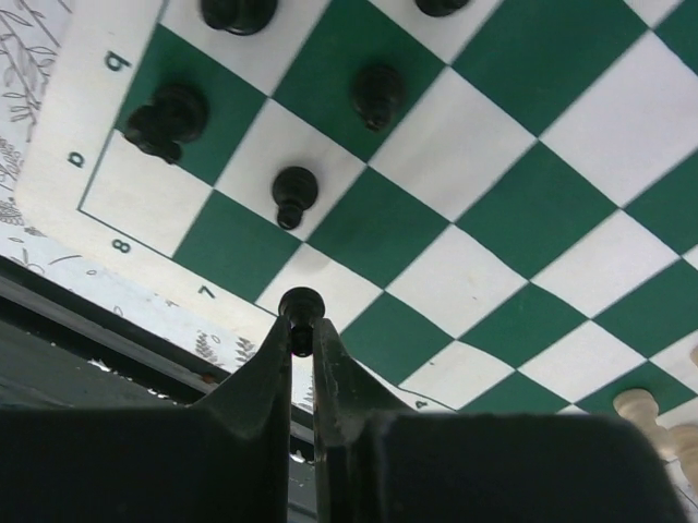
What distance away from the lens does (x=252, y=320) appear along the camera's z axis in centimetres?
19.4

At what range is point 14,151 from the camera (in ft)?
0.49

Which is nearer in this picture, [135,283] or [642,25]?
[642,25]

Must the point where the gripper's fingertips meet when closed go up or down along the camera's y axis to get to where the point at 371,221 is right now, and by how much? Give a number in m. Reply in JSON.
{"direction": "up", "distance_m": 0.034}

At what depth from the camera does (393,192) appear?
15.9cm

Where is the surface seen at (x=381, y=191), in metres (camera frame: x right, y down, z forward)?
(0.010, -0.023, 0.159)

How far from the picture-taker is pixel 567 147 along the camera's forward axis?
150mm

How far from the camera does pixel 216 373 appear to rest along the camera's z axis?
21.9 cm

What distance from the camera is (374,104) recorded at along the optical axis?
12.5 centimetres

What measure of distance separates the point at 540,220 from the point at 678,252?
5.2cm

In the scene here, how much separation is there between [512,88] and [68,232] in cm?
15.9

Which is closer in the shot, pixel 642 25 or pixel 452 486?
pixel 452 486

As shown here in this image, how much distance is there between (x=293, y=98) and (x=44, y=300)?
143 millimetres

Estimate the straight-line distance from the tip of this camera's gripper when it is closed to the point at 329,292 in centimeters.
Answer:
3.7

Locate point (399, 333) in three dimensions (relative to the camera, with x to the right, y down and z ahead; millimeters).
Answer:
(20, 30, 196)

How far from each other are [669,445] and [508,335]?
0.256ft

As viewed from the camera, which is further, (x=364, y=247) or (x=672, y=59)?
(x=364, y=247)

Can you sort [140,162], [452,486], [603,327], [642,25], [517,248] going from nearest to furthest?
[452,486], [642,25], [140,162], [517,248], [603,327]

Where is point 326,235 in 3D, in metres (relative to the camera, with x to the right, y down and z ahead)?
(-0.008, -0.009, 0.169)

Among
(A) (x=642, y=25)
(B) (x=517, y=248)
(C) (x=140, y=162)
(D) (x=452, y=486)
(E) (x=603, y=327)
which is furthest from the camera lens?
(E) (x=603, y=327)

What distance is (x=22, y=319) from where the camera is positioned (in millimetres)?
199

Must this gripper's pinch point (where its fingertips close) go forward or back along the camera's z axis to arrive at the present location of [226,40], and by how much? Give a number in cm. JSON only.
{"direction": "back", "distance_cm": 1.8}

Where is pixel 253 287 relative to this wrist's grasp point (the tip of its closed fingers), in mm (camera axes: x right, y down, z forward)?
(-24, -10, 34)

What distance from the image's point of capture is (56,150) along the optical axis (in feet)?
0.49

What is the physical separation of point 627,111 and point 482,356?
0.348 feet

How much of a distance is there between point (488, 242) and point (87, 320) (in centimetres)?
17.1

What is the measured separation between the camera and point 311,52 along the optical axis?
133 millimetres
